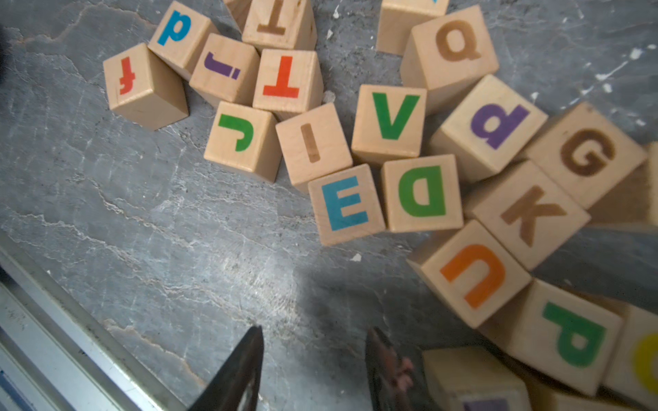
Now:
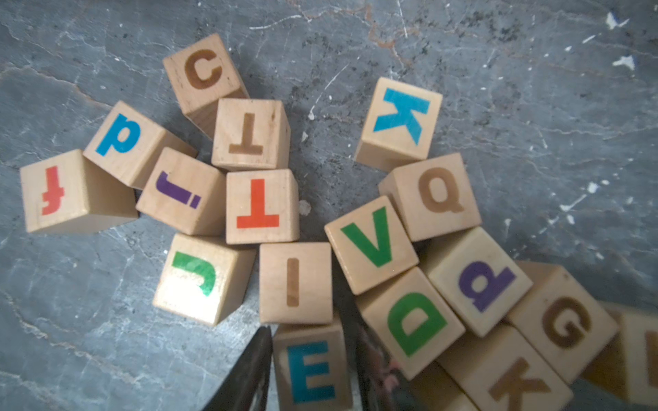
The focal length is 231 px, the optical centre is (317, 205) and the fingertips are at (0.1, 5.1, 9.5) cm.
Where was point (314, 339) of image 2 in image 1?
[345, 176]
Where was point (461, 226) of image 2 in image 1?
[477, 72]
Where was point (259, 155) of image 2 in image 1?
[281, 35]
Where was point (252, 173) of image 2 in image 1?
[283, 51]
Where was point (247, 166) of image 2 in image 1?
[270, 44]
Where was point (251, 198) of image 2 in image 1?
[279, 72]
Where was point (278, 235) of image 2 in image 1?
[295, 105]
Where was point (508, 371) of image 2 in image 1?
[521, 197]
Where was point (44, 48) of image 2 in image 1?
out of view
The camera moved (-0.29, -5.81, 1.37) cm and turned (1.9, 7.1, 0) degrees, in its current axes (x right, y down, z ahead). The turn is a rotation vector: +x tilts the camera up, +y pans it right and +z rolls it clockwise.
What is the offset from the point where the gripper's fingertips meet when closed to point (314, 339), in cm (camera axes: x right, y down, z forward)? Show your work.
Same point in image 1: (345, 176)
Lens distortion: small
With the camera's turn undone = (345, 176) rotated by (-1.9, -7.1, 0) degrees = (316, 184)
Shift in y = 184 - 339 = -155 px
Pixels from centre = 184 - 205 = -21 px
Depth = (focal length * move down - pixels from centre * move ahead) / shift = (231 * (-5.81) - (-21) * 1.37) / (-155) = (-1342.11 - (-28.77)) / (-155) = -1313.34 / (-155) = 8.5 cm
Right of the camera: about -0.1 cm
Down from the camera: about 4.6 cm
Offset = (right, down, depth) - fingertips = (-0.1, 4.6, 8.5) - (0.1, 5.1, 9.5) = (-0.2, -0.5, -1.0) cm
Between the fingers? yes
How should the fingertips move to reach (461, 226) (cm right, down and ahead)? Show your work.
Same point in image 1: (477, 72)
Lens distortion: small
With the camera's turn undone = (477, 72) rotated by (-1.9, -7.1, 0) degrees = (436, 91)
Shift in y = 91 - 226 = -135 px
Pixels from centre = 91 - 205 = -114 px
Depth = (focal length * move down - pixels from centre * move ahead) / shift = (231 * (-5.81) - (-114) * 1.37) / (-135) = (-1342.11 - (-156.18)) / (-135) = -1185.93 / (-135) = 8.8 cm
Right of the camera = (x - centre x) * depth / focal length = (461 - 317) * 8.8 / 231 = 5.5 cm
Down from the camera = (y - centre y) * depth / focal length = (226 - 205) * 8.8 / 231 = 0.8 cm
Offset = (right, down, depth) - fingertips = (5.5, 0.8, 8.8) - (0.1, 5.1, 9.5) = (5.4, -4.3, -0.7) cm
Between the fingers? no
